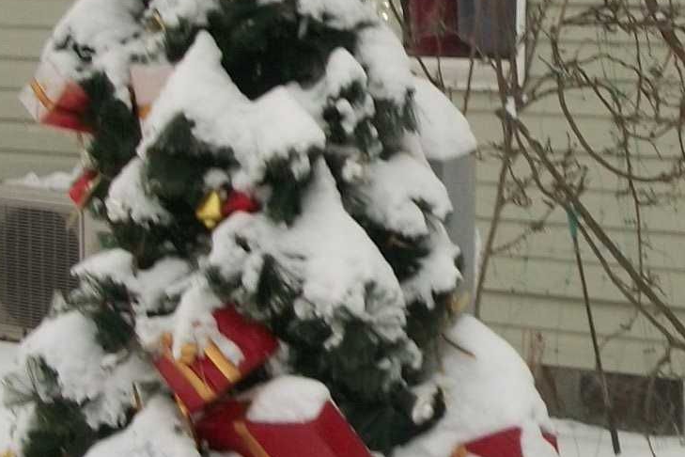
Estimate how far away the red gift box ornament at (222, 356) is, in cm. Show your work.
Edges: (168, 390), (263, 326)
Actual size ≈ 22.1 cm
Size in the image = √((263 − 168)² + (390 − 326)²) = 115 px
Focal length ≈ 1660 px
Distance from the camera = focal length × actual size / size in the image = 1660 × 22.1 / 115 = 319.0 cm
